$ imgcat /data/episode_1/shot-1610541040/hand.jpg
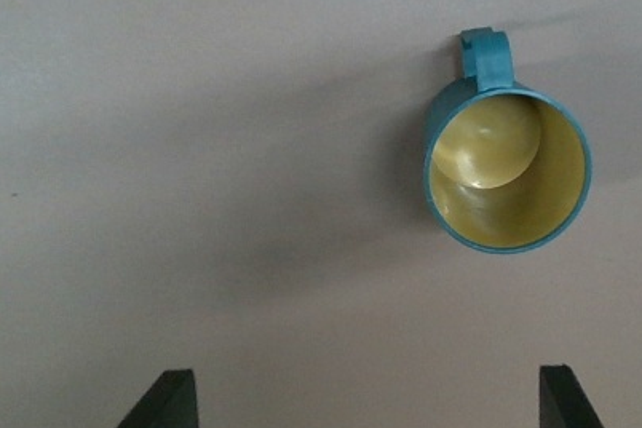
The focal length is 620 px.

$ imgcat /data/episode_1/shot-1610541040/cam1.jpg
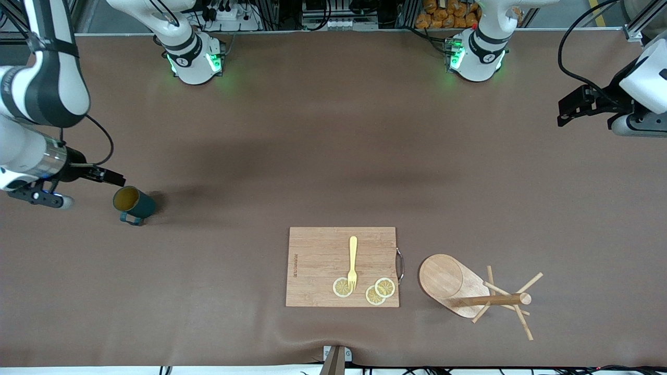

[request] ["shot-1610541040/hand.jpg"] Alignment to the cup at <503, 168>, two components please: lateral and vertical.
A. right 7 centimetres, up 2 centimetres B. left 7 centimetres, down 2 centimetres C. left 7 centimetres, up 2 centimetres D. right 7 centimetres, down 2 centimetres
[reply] A. right 7 centimetres, up 2 centimetres
